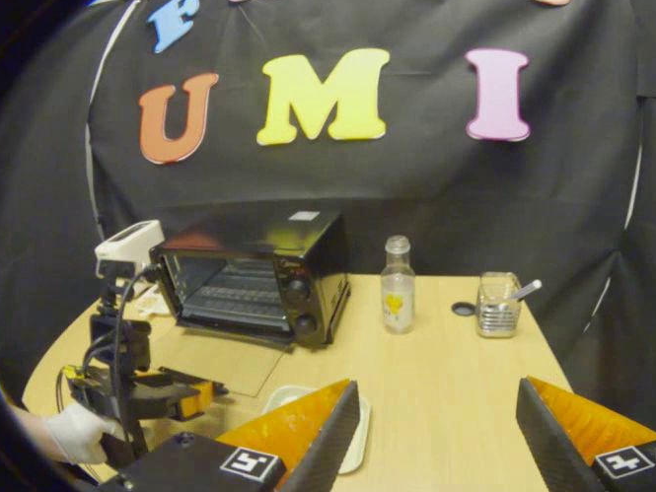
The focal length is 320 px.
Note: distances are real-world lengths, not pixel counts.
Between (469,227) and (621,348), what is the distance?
2.108 ft

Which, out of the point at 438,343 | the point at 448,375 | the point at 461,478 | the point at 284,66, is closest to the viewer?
the point at 461,478

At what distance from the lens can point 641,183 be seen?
1.713ft

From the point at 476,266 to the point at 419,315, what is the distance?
1.095 feet

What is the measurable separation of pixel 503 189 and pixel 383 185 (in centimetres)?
32.3

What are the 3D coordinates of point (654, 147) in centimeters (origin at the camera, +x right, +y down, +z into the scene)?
(80.7, -33.3, 45.1)

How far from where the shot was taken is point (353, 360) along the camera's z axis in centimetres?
49.0

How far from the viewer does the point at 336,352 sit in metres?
0.516

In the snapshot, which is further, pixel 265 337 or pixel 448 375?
pixel 265 337

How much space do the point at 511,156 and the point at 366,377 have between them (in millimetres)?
692

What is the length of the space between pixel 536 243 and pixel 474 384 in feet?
1.847

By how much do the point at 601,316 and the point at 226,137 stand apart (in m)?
1.335

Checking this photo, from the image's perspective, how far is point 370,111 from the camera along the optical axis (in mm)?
769

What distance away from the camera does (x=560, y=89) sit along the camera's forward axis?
22.76 inches

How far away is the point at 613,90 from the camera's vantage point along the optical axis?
19.95 inches

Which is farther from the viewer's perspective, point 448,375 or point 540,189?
point 540,189

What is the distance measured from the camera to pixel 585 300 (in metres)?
0.733

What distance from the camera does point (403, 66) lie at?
707 mm

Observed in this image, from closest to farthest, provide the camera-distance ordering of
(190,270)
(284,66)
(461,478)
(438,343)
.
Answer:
(461,478) → (438,343) → (190,270) → (284,66)

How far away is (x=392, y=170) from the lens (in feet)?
2.623

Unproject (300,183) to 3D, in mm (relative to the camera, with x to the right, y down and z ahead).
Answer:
(-84, -194, 873)

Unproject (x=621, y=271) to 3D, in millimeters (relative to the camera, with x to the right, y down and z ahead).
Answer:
(830, 75, 614)

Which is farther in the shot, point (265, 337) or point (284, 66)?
point (284, 66)
